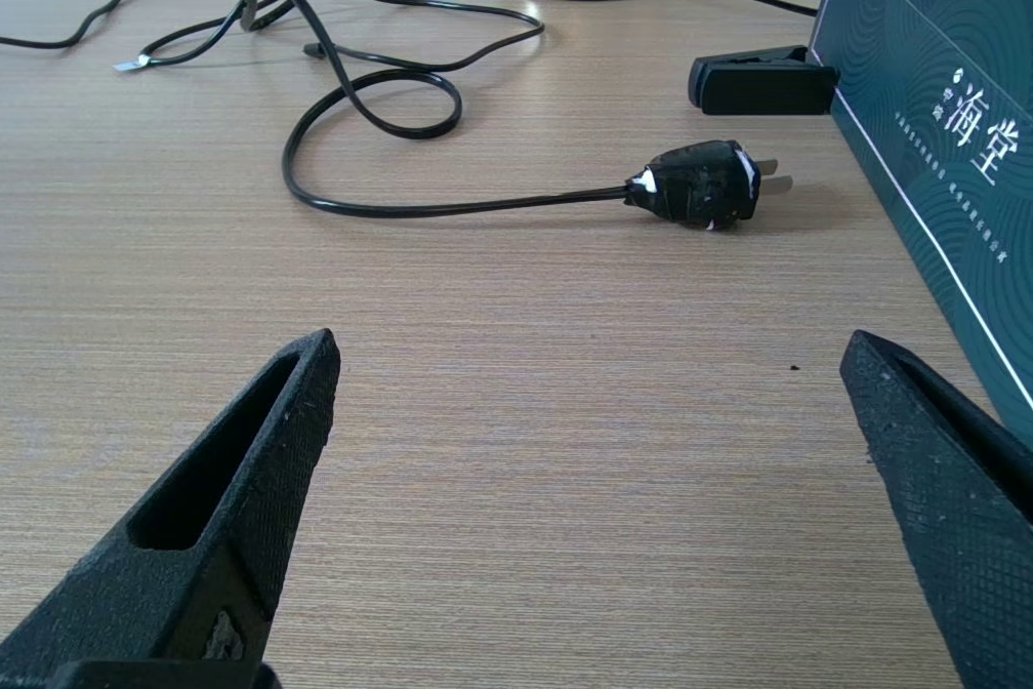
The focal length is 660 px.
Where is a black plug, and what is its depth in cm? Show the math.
Pixel: (698, 183)
Edge pixels: (651, 161), (755, 202)
Size in the image = √((755 − 651)² + (202 − 161)²) = 112 px
Physical size ≈ 3.8 cm
Depth = focal length × physical size ÷ size in the image = 660 × 3.8 ÷ 112 = 22.4 cm
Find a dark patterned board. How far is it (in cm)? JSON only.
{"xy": [1013, 106], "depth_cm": 17.1}
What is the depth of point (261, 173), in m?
0.279
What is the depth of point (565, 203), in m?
0.242
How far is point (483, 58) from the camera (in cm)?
35.6
